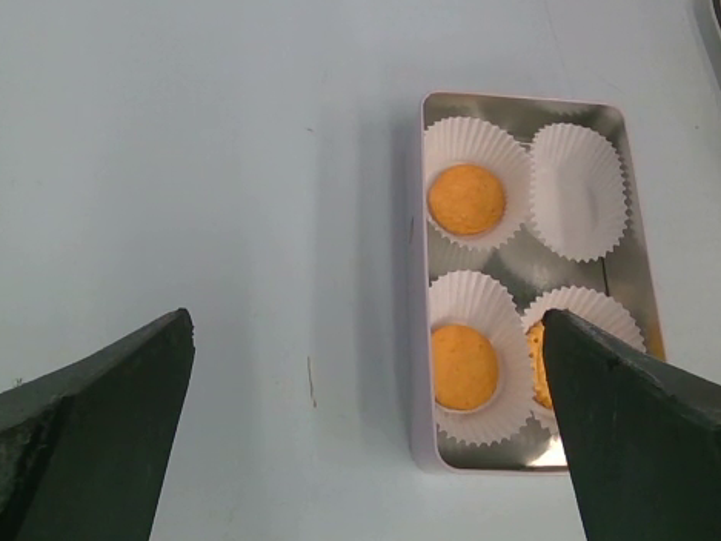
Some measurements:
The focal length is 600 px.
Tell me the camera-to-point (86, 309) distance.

About 0.304 metres

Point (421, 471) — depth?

About 0.295 metres

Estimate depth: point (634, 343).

About 0.299 metres

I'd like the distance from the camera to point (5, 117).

About 0.334 metres

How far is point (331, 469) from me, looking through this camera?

About 0.291 metres

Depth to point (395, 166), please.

About 0.349 metres

